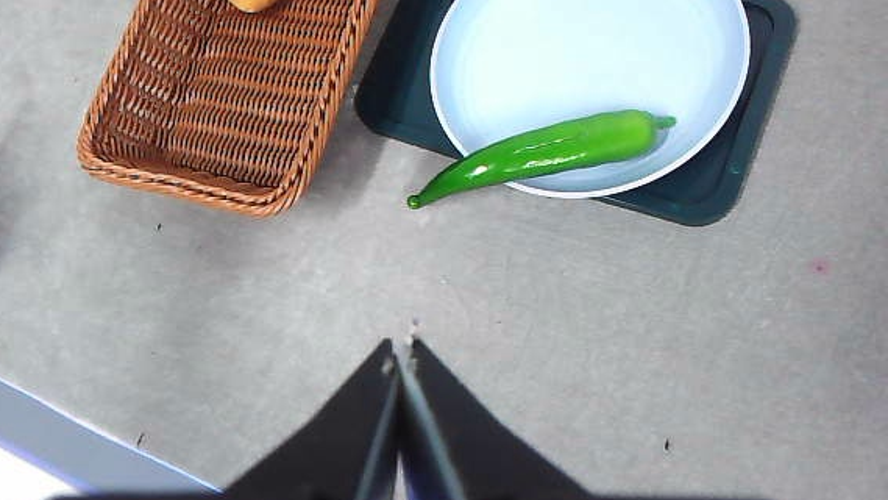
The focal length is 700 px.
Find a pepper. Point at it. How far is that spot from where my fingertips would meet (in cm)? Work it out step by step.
Where the fingertips would meet: at (400, 357), depth ≈ 13.4 cm
Pepper: at (545, 155), depth ≈ 42.4 cm
Forward = object depth - fingertip depth = 42.4 - 13.4 = 29.0 cm
Right of the fingertips ≈ 8.7 cm
Down from the fingertips ≈ -6.6 cm
Distance = √(forward² + right² + down²) = √(29.0² + 8.7² + (-6.6)²) = 31.0 cm
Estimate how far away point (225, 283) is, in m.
0.516
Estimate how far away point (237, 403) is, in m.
0.485
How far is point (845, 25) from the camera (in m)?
0.438
